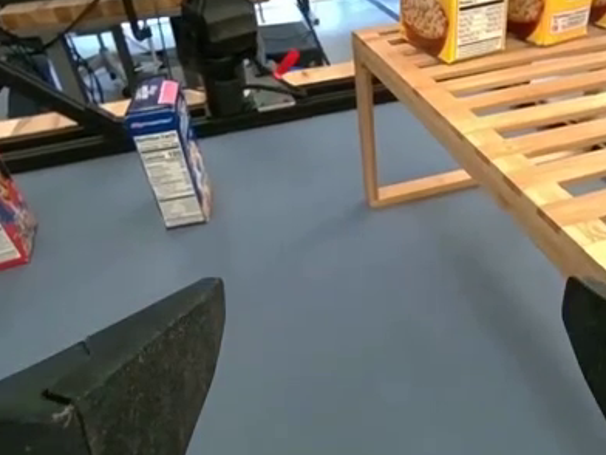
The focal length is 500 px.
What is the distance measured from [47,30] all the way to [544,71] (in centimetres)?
167.1

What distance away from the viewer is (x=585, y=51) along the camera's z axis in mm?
314

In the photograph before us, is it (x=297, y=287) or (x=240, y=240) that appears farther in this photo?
(x=240, y=240)

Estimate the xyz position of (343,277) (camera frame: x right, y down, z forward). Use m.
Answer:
(0.035, 0.042, 0.421)

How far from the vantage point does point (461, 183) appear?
19.53 inches

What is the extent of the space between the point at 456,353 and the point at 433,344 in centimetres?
1.8

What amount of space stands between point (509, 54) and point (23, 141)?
61.4 centimetres

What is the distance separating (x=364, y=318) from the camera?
383mm

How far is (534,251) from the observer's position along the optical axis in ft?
1.357

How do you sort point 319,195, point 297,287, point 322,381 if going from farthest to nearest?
1. point 319,195
2. point 297,287
3. point 322,381

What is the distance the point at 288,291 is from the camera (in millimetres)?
417

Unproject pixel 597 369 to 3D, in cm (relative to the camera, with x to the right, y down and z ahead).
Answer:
(5.5, 2.7, 8.8)

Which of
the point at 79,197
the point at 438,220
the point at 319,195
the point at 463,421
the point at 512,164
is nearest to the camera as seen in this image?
the point at 512,164

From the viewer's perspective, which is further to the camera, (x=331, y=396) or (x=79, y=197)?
(x=79, y=197)

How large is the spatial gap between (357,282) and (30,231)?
33.6 centimetres

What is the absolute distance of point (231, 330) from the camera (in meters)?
0.394

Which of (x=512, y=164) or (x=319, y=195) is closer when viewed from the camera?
(x=512, y=164)

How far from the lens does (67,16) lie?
1.581m

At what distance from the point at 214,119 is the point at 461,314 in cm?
43.5

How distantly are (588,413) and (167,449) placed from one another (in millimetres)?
296

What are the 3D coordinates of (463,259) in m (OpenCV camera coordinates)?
(0.137, 0.027, 0.417)

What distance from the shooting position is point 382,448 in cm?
29.9

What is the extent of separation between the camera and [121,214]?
54.8 centimetres
